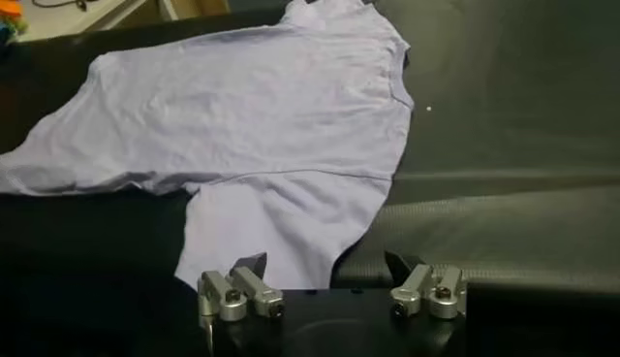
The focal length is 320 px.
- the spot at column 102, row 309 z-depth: 28.8 centimeters.
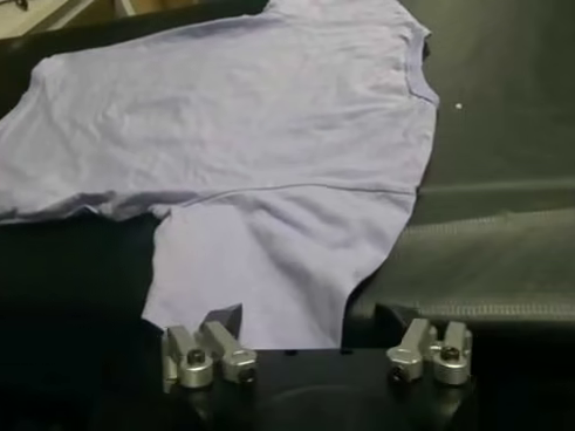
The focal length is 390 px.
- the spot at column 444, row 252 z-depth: 25.0 centimeters.
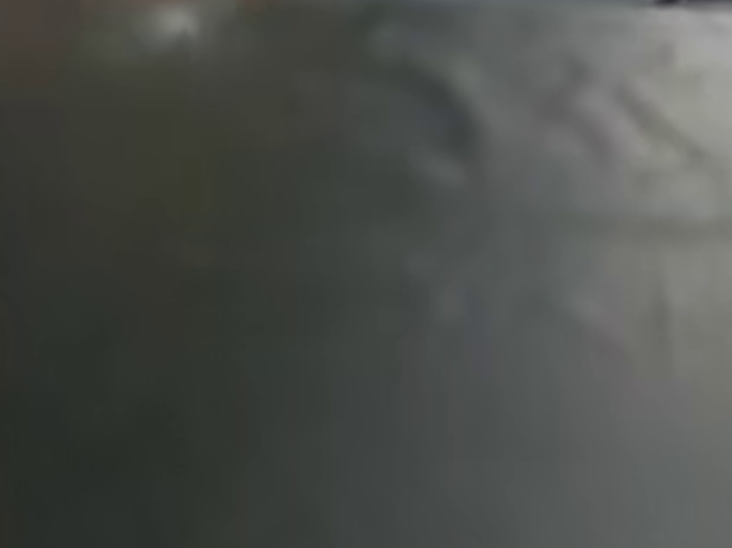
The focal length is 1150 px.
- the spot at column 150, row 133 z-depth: 46.7 centimeters.
